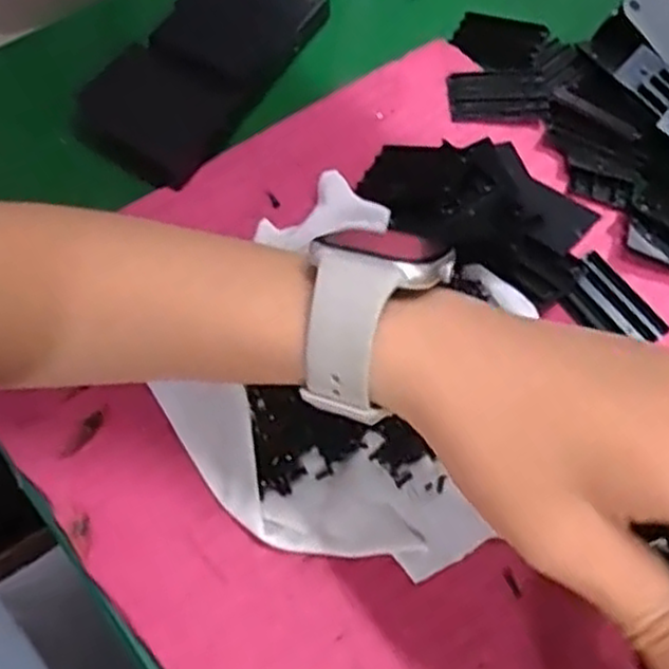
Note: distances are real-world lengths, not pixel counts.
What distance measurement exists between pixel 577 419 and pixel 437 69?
0.300m

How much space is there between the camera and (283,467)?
0.338 m

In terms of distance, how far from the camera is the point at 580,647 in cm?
32.7

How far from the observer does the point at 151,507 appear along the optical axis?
1.094 ft

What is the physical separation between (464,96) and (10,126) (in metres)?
0.253

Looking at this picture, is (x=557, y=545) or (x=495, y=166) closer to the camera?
(x=557, y=545)

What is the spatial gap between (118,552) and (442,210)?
211mm

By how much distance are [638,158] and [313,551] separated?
0.880 ft

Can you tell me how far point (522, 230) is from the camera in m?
0.388

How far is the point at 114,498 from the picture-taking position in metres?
0.336

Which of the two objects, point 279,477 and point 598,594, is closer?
point 598,594

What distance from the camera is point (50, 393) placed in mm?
348

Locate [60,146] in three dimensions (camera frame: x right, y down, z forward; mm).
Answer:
(-150, -103, 428)

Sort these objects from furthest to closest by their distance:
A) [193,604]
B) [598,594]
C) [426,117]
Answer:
[426,117], [193,604], [598,594]

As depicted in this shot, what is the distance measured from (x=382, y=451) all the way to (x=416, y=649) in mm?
77

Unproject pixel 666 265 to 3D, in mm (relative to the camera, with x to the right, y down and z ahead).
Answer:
(168, -35, 409)

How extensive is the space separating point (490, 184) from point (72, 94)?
0.221 m

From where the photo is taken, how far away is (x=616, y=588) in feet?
0.681

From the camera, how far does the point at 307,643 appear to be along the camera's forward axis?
317 mm

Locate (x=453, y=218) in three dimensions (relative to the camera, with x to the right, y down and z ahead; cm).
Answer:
(5.8, -5.7, 38.6)

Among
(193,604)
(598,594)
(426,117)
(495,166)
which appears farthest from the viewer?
(426,117)

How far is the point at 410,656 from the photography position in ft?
1.043

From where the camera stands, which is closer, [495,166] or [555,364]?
[555,364]
